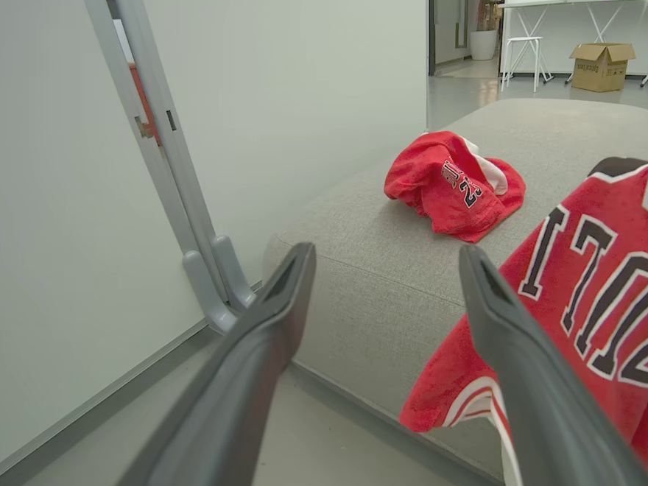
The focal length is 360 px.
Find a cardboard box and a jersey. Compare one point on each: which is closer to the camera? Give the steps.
Cardboard box: pixel (603, 58), depth: about 247.2 cm
Jersey: pixel (607, 272), depth: about 16.7 cm
Compare the depths: 16.7 < 247.2
Answer: jersey
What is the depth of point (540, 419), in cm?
6.0
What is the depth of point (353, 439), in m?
0.598
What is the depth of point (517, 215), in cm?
48.1
